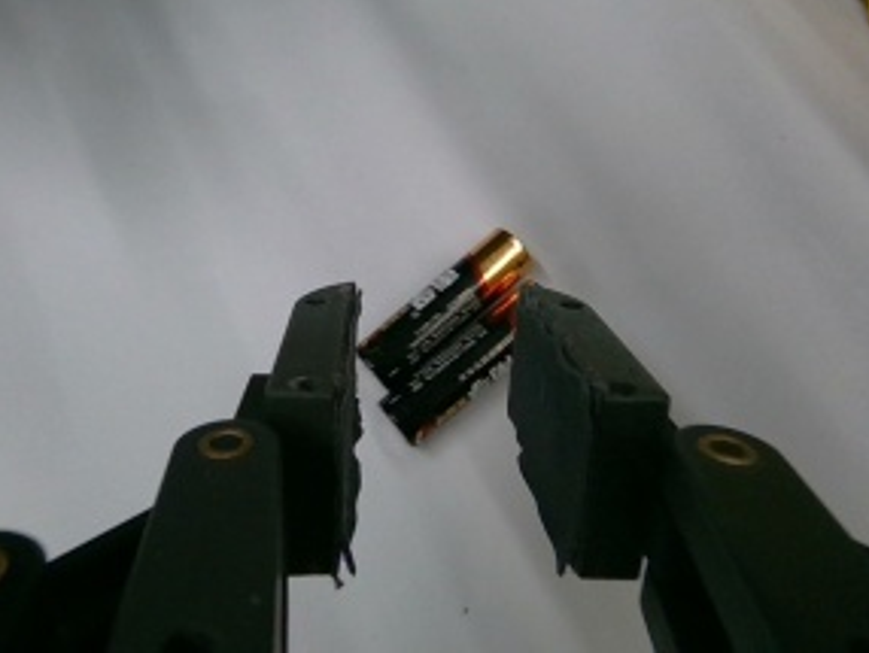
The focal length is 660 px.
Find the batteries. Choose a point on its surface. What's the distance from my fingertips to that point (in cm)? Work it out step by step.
Where the fingertips would meet: at (422, 327), depth ≈ 11.2 cm
Batteries: at (448, 338), depth ≈ 15.9 cm
Ahead = object depth - fingertip depth = 15.9 - 11.2 = 4.7 cm
Right of the fingertips ≈ 1.0 cm
Down from the fingertips ≈ 0.6 cm
Distance = sqrt(ahead^2 + right^2 + down^2) = sqrt(4.7^2 + 1.0^2 + 0.6^2) = 4.8 cm
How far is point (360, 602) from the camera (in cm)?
15.5
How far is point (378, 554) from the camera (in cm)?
15.8
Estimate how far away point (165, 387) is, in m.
0.178
